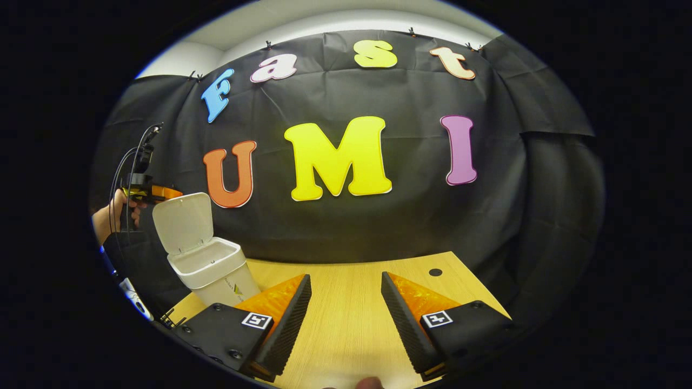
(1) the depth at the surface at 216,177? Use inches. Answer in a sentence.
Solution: The distance from the camera to the surface at 216,177 is 23.3 in.
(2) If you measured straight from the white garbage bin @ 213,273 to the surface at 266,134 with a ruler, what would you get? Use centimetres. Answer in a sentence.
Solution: The distance from the white garbage bin @ 213,273 to the surface at 266,134 is 57.0 cm.
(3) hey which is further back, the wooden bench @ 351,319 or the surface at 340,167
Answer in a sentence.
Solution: Comparing the surface at 340,167 and the wooden bench @ 351,319, the more distant object is the surface at 340,167.
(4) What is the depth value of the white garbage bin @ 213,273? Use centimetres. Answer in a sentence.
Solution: The estimated depth of the white garbage bin @ 213,273 from the camera is 27.1 cm.
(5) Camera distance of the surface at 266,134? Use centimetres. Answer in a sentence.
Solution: The z-distance from the camera to the surface at 266,134 is 57.8 cm.
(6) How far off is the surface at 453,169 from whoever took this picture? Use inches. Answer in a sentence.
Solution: From the lens, the surface at 453,169 is about 22.1 in away.
